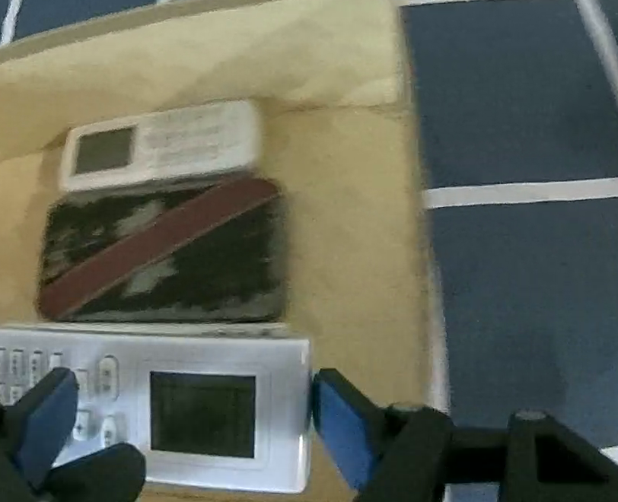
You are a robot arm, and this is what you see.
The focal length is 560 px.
Which is the closer of the two, the silver-white remote near x=202, y=408 or the white grid near x=616, y=70? silver-white remote
what depth is the black patterned case near x=164, y=262 at
In cm, please. Number only. 29.8
How far away from the viewer does the white handset near x=160, y=144 sit (cm)? Number only. 32.3
Quick one: depth of the point at x=393, y=252 (cm)? Number only. 30.5
How distant is the white handset near x=160, y=144 from the black patterned case near x=164, y=262 (cm)? Number only. 7.6
How far apart, point to point, are the white grid near x=616, y=70 and the silver-white remote near x=202, y=408 (cm)? Number only. 33.9
I'm trying to figure out how much farther back the point at x=463, y=15 is than the point at x=460, y=372. Any idea (cm)? Number only. 5.6
